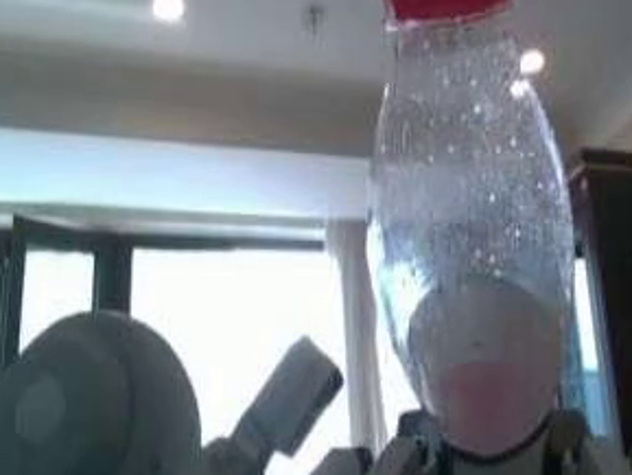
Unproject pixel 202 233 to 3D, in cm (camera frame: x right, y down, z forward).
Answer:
(-66.3, -2.5, 449.3)

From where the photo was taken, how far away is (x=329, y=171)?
141.98 inches

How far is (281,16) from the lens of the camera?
294.0cm

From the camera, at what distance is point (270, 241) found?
458.1 cm

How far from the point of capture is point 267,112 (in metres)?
3.413

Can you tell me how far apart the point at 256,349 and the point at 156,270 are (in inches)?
26.87

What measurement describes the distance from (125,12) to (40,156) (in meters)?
0.806

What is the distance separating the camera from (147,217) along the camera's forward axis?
172.82 inches

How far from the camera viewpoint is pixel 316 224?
15.033 feet

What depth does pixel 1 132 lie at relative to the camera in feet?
10.554

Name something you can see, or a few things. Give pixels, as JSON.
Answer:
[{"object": "bottle", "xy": [471, 213]}]

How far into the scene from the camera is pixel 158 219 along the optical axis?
4.410m

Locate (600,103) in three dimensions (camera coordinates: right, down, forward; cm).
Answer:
(145.1, -51.2, 345.1)

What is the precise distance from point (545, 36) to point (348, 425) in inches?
77.87

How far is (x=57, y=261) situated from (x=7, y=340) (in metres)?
0.447
